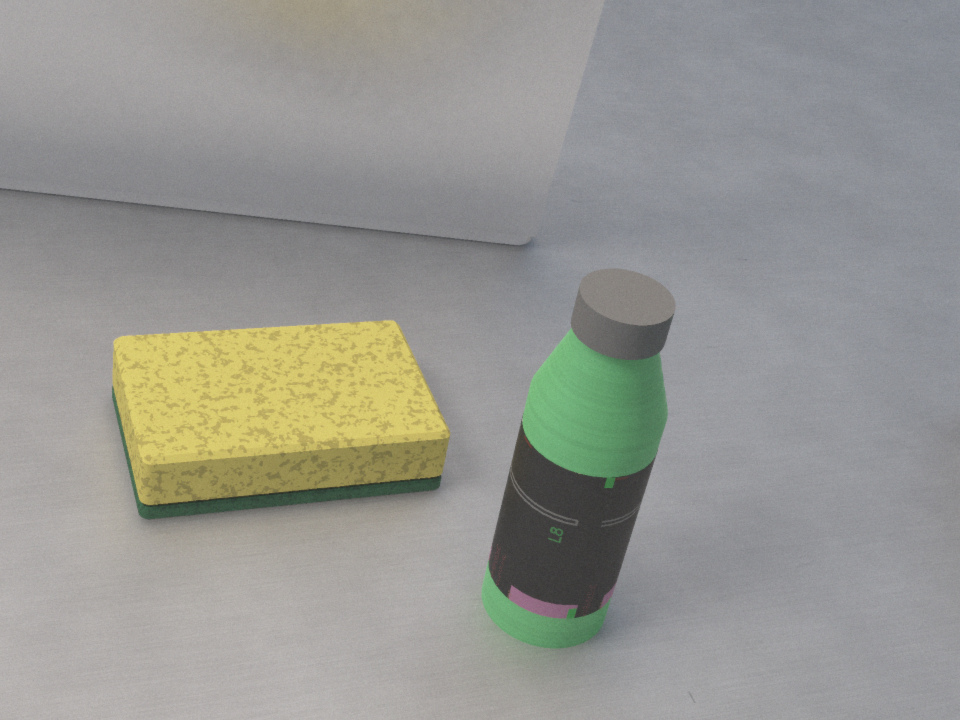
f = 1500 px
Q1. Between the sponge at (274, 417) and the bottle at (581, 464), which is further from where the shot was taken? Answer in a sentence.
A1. The farther one is the sponge.

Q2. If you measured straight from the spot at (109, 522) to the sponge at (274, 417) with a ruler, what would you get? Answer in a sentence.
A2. The distance is about 6.9 centimeters.

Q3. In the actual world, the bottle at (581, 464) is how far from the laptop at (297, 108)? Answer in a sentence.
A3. They're about 25.9 centimeters apart.

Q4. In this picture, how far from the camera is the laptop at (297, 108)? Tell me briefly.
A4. Somewhere near 65.3 centimeters.

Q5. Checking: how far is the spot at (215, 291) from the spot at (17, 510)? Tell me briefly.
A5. About 15.7 centimeters apart.

